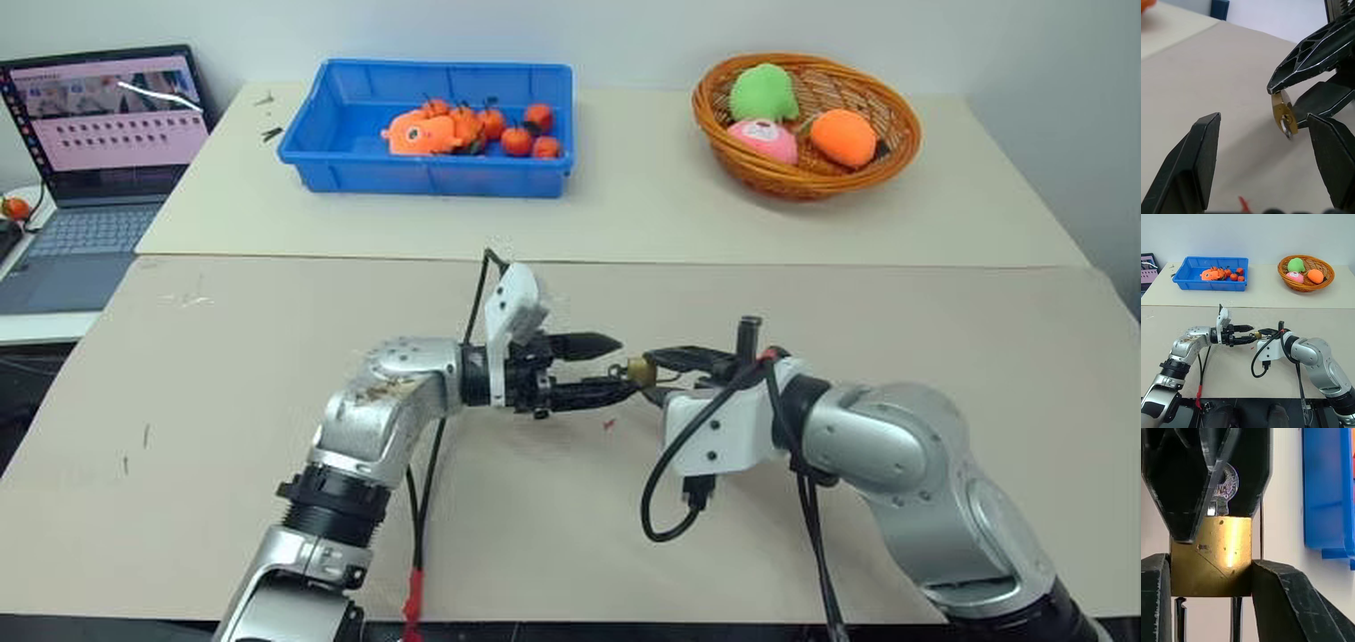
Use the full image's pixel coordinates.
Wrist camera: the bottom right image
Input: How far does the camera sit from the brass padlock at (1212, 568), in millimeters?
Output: 103 mm
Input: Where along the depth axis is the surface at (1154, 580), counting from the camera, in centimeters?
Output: 8.0 cm
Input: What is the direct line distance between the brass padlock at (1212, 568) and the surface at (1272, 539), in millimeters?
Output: 252 mm
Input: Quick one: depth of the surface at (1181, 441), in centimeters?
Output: 7.9 cm
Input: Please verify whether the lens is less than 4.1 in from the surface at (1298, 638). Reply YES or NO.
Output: YES
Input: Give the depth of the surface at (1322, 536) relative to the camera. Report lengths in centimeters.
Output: 41.9 cm
